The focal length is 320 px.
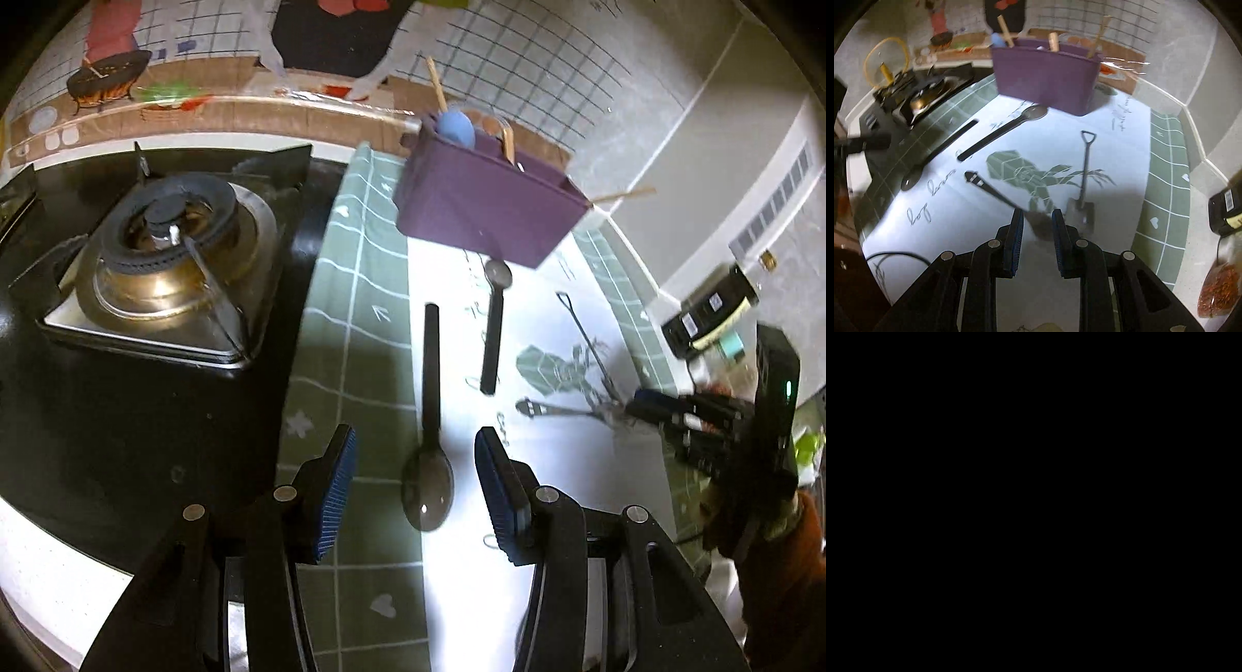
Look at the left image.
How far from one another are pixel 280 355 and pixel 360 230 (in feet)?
0.43

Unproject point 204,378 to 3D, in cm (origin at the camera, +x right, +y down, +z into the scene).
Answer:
(-12.1, 1.6, 15.4)

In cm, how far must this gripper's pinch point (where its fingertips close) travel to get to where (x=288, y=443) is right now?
6.4

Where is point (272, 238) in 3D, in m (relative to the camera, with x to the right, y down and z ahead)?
(-0.110, -0.086, 0.218)

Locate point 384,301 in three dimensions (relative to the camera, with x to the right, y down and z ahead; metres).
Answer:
(-0.022, -0.036, 0.236)

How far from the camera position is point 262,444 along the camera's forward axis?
15.0 centimetres

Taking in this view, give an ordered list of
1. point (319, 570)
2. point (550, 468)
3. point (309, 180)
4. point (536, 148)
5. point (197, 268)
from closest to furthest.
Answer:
point (319, 570) < point (197, 268) < point (550, 468) < point (309, 180) < point (536, 148)

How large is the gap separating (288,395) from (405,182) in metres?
0.23

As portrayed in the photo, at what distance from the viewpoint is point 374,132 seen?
0.36 m

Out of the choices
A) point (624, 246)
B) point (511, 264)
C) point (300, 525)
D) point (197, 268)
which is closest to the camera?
point (300, 525)

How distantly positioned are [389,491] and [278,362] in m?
0.10

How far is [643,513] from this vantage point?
0.197 feet

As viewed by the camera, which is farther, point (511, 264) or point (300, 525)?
point (511, 264)

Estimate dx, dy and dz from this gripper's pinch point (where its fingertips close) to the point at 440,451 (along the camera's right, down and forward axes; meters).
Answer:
(0.016, 0.028, 0.057)

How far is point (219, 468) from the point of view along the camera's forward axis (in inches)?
5.28

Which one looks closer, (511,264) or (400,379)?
(400,379)

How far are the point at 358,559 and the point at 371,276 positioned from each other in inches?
7.63

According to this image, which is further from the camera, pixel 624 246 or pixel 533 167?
pixel 624 246

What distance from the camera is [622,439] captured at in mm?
256

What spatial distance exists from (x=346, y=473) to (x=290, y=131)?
0.44m

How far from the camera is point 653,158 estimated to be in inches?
14.59

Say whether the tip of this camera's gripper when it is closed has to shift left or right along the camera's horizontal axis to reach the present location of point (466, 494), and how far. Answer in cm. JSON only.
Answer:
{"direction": "right", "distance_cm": 3.2}

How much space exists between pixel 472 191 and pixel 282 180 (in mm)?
174

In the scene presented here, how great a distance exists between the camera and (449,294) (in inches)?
10.62

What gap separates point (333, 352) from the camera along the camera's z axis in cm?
18.5

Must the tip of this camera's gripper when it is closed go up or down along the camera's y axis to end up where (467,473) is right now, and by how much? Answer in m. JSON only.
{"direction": "down", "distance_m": 0.042}

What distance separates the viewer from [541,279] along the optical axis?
0.34m
